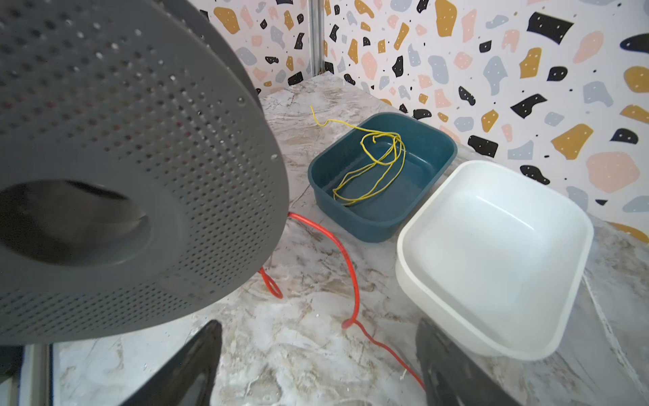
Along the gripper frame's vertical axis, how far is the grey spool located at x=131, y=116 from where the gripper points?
Up by 7.6 cm.
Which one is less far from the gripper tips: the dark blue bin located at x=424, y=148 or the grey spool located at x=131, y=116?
The grey spool.
